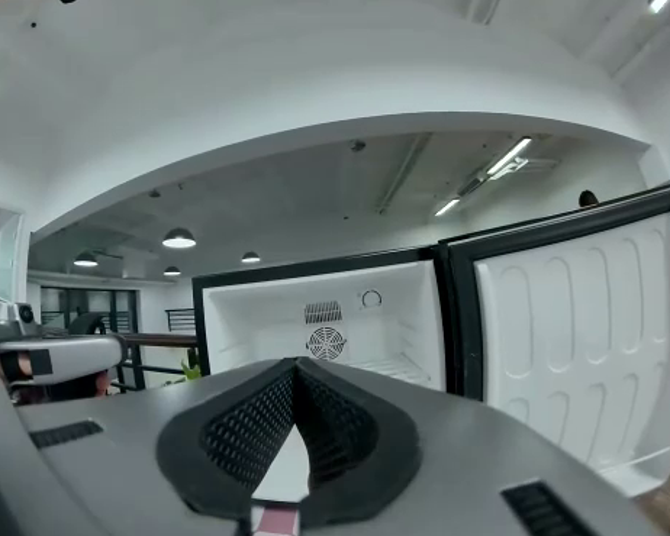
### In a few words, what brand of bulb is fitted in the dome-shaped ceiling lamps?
Can't tell from the photo.

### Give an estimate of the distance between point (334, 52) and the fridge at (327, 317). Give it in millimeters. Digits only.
1801

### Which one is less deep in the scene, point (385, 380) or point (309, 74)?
point (385, 380)

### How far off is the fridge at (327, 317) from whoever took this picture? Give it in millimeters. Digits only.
524

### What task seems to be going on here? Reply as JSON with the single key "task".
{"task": "opening or closing a fridge, or reaching into it, with a gripper"}

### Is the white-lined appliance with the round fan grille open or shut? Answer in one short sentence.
It is open.

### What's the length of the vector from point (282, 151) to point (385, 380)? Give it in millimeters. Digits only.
1492

